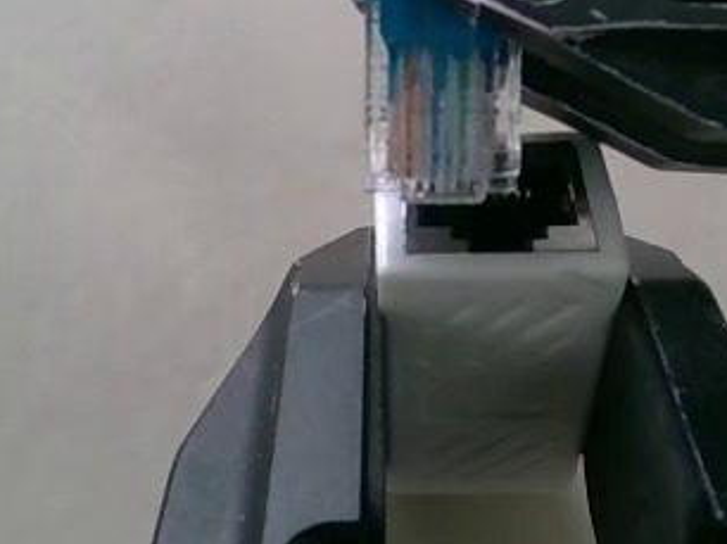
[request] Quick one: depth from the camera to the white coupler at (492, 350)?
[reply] Approx. 3.1 in.
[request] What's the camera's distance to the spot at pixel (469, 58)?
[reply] Approx. 2.5 in.
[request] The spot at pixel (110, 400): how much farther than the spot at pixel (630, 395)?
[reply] Approx. 1.3 in.
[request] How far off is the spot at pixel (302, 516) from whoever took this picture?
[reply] Approx. 2.4 in.
